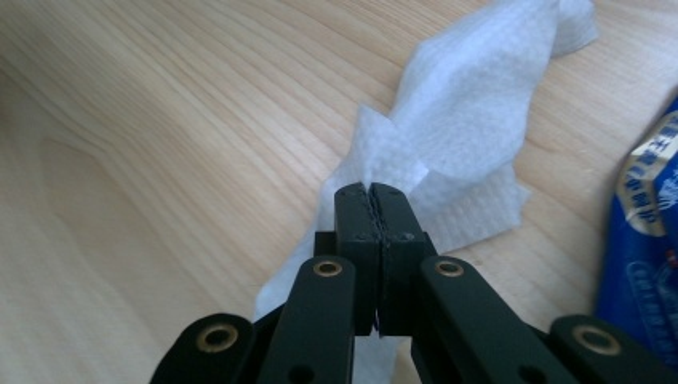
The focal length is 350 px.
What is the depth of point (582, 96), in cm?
13.4
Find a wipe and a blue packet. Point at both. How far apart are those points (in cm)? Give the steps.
Wipe: at (437, 149), depth: about 10.2 cm
Blue packet: at (638, 284), depth: about 9.7 cm
Offset across the image: about 6.7 cm
Depth offset = 10.2 - 9.7 = 0.5 cm
Total distance = sqrt(offset across the image^2 + depth offset^2) = sqrt(6.7^2 + 0.5^2) = 6.7 cm
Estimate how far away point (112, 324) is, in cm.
11.1
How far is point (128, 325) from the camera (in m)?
0.111
